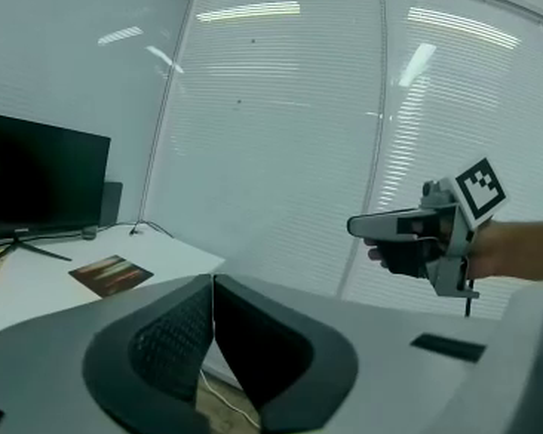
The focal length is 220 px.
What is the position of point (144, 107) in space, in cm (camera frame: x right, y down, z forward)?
(-63.8, -55.2, 92.3)

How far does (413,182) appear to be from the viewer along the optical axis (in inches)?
34.97

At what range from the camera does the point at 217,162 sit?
41.02 inches

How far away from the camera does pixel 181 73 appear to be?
1.016 m

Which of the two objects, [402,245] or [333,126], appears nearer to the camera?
[402,245]

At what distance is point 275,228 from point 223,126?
550 mm

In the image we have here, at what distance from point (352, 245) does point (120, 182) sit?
108.3 centimetres

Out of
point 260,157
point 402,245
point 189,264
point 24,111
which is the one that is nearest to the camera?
point 402,245

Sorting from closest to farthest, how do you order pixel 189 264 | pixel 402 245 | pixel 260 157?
1. pixel 402 245
2. pixel 189 264
3. pixel 260 157

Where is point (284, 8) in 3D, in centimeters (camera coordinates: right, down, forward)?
(12.8, -104.3, 85.2)

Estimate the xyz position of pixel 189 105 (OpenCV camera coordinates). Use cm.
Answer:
(-42.7, -59.2, 103.6)

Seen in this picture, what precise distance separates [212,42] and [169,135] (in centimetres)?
59.2

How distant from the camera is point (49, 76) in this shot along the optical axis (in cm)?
41.9

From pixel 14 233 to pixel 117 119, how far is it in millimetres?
653

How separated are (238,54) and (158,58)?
44.3 cm

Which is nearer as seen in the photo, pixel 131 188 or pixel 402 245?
pixel 402 245

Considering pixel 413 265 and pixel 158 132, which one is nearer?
pixel 413 265

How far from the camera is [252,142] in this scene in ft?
3.256

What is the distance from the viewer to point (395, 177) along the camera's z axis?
2.949 ft

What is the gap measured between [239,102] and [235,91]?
72 mm

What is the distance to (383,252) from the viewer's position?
30.5 centimetres

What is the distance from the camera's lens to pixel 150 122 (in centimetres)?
99.9

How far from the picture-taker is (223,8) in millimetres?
906
